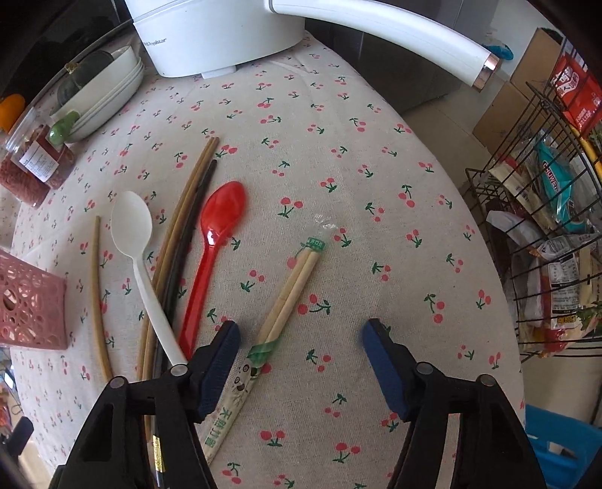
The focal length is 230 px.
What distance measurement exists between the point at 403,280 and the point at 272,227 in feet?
0.274

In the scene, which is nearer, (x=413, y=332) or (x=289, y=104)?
(x=413, y=332)

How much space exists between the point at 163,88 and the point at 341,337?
341mm

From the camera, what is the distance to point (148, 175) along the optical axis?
0.152 m

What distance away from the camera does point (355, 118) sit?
0.166 meters

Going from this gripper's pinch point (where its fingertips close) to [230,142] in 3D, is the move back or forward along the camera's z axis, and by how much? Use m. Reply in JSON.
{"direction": "forward", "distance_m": 0.029}

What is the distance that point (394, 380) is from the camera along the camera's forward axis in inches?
2.96

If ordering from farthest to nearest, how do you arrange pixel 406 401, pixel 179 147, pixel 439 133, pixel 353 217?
1. pixel 439 133
2. pixel 179 147
3. pixel 353 217
4. pixel 406 401

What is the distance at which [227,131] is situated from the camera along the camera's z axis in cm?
16.2

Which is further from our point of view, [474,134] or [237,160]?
[474,134]

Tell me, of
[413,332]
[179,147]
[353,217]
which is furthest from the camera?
[179,147]

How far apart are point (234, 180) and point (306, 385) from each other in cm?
13.6

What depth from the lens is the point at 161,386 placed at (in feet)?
0.207

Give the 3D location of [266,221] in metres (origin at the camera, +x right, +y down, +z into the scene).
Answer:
(-0.022, -0.026, 0.139)

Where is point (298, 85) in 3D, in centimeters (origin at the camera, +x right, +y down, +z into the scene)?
(-0.4, -17.7, 18.0)

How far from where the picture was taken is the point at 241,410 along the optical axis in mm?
106

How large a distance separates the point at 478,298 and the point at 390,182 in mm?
100

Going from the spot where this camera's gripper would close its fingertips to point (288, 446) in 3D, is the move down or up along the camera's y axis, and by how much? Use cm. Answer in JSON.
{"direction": "down", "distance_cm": 6.5}

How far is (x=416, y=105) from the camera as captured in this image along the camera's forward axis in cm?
56.3

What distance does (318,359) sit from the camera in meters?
0.115

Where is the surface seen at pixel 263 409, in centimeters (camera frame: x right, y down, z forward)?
(-2.1, 7.9, 10.7)

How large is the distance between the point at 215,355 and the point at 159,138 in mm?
200

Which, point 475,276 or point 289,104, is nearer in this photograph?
point 475,276

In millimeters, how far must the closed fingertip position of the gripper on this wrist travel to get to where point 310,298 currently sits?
19

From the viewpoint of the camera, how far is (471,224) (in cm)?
13.6

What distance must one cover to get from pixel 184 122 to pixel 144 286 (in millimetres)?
158

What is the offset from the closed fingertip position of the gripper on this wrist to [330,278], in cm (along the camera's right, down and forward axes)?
(1.4, -2.9, -0.1)
